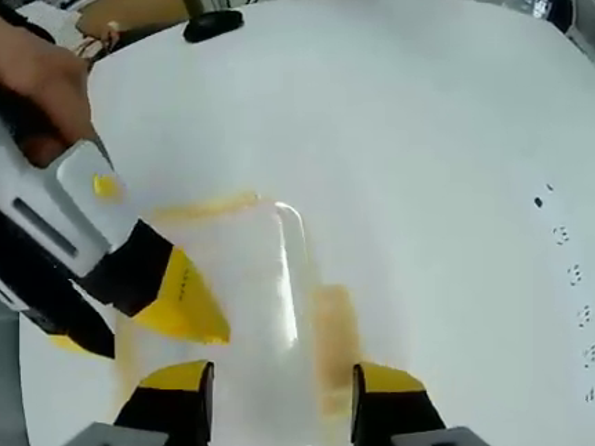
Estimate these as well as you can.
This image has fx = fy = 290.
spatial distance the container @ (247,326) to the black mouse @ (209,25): 438 mm.
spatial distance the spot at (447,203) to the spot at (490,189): 55 mm.
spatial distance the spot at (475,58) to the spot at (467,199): 267 mm.
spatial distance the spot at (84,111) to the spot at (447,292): 246 mm.
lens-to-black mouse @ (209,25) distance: 370 mm.
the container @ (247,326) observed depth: 203 mm.
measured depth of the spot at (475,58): 323 mm.
